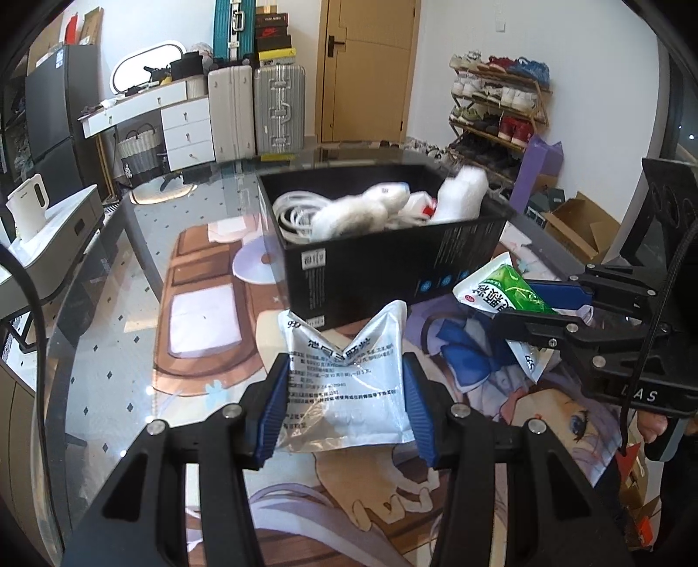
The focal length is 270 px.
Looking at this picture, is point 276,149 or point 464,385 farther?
point 276,149

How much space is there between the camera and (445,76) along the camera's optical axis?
1.610 metres

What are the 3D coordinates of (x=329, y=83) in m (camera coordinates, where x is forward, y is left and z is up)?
(1.792, 0.160, 1.776)

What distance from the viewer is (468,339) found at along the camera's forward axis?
0.185 metres

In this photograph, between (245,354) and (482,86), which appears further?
(482,86)

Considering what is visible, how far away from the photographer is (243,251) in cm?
24.5

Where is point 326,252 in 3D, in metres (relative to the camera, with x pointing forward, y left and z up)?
(0.139, 0.011, 0.020)

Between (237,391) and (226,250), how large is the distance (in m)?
0.153

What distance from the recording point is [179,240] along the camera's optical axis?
25.5cm

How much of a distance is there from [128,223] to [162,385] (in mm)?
380

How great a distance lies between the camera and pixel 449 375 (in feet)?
0.536

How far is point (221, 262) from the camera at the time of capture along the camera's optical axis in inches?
9.09

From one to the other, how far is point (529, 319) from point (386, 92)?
2661mm

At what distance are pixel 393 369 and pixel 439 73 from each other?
8.417ft

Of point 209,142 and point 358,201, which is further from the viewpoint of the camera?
point 209,142

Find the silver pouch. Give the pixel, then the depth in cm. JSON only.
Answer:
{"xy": [344, 380], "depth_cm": 11.8}

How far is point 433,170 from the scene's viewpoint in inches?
9.72

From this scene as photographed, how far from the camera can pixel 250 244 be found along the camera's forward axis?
254mm

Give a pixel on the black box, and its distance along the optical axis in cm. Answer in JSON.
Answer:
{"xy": [384, 262], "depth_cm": 16.1}
